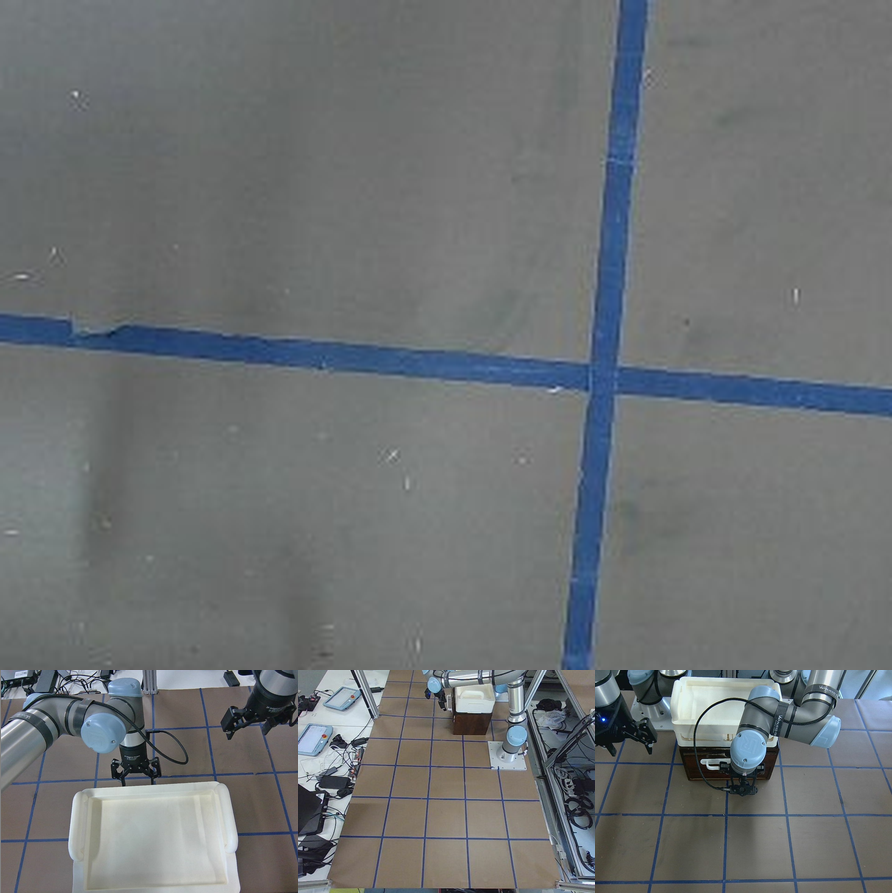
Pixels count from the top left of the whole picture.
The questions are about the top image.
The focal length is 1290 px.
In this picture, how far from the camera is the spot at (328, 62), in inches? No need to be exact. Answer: Looks like 18 inches.
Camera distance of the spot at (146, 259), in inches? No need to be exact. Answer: Estimated at 19 inches.
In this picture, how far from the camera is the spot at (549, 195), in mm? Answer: Depth: 459 millimetres.
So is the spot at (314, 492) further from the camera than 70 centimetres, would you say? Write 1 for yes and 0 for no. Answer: 0
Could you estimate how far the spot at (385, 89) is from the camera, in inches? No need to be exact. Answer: Approximately 18 inches.
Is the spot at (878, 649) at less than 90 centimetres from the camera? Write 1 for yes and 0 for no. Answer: 1
